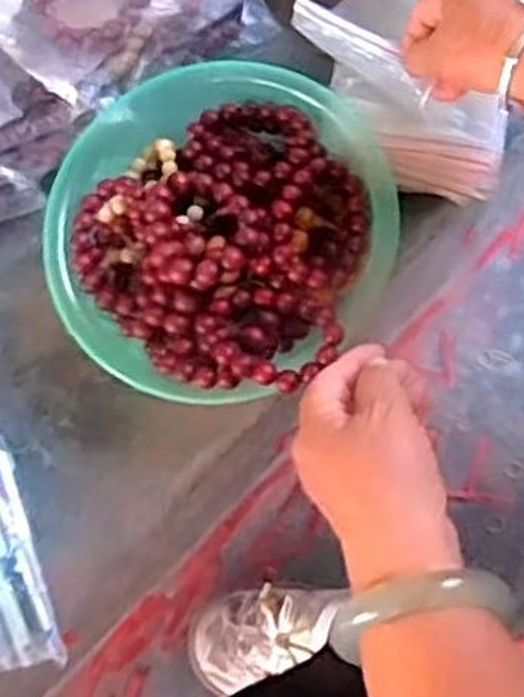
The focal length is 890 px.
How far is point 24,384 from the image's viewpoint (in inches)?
27.30

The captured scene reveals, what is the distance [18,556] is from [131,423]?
0.352 ft

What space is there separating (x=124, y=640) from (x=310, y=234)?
408mm

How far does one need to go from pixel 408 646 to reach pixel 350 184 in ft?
1.160

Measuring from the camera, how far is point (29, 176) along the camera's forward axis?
680mm

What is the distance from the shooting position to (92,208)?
64.0 centimetres

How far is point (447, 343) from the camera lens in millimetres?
829

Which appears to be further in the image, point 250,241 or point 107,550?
point 107,550

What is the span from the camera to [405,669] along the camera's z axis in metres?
0.353

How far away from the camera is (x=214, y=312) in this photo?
1.985ft

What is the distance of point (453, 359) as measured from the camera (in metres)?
0.827

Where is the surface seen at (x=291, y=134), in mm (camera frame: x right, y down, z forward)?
(21, -158, 646)

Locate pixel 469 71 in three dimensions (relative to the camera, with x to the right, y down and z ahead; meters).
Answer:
(0.116, -0.155, 0.473)

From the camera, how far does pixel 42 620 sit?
0.637 meters

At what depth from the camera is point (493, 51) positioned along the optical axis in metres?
0.459

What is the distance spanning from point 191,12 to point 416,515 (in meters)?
0.436

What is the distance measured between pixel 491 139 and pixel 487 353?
0.246m

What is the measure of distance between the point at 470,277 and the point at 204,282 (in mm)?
345

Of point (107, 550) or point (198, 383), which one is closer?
point (198, 383)

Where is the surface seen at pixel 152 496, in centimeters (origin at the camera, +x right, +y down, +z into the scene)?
(-7.3, 9.9, 66.5)
